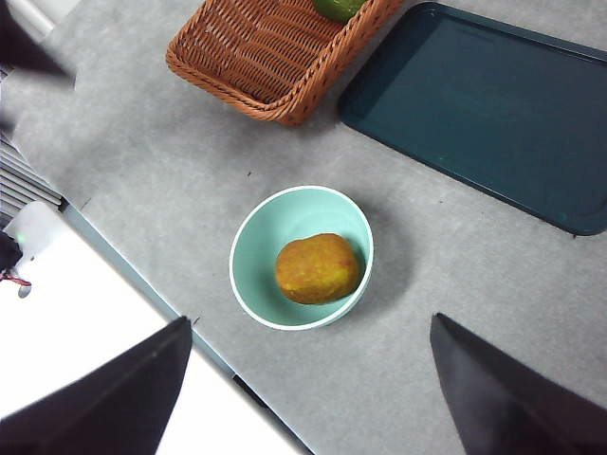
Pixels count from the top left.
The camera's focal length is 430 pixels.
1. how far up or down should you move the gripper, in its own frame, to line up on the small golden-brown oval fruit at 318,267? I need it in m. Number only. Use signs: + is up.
-0.080
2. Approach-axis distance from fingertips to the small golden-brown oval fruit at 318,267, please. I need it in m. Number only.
0.197
